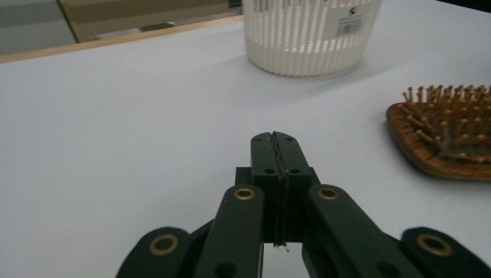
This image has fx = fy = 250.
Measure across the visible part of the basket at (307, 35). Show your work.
Real size ≈ 13.7 cm
Edge pixels: (244, 38), (368, 38)
Apparent size = 368 - 244 = 124 px
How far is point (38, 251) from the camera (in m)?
0.139
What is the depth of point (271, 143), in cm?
9.8
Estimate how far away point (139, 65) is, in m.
0.310
